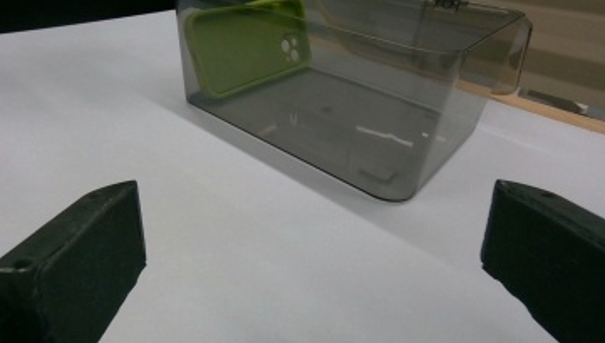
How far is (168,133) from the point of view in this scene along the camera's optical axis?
0.284m

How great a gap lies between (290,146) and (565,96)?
4.440 ft

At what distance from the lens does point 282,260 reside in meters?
0.191

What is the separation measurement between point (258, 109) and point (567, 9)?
1.297 meters

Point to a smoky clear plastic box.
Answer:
(346,87)

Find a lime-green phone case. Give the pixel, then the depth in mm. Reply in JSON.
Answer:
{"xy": [248, 46], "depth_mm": 250}

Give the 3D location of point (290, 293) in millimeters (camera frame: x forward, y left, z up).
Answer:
(175, 6, -59)

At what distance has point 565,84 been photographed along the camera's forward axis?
1247 millimetres

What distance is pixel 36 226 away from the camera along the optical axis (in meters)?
0.191

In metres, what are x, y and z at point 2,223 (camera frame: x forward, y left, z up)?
(0.191, 0.166, -0.029)

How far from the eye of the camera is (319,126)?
0.791 feet

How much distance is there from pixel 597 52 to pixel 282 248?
4.528 feet

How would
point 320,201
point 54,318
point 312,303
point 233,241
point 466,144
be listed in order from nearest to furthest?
1. point 54,318
2. point 312,303
3. point 233,241
4. point 320,201
5. point 466,144

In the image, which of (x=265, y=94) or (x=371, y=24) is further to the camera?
(x=371, y=24)

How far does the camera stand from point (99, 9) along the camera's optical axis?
1.020 meters

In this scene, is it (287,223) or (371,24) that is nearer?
(287,223)

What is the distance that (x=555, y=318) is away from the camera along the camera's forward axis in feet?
0.259

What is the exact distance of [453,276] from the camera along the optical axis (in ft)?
0.634

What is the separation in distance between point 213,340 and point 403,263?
0.342ft
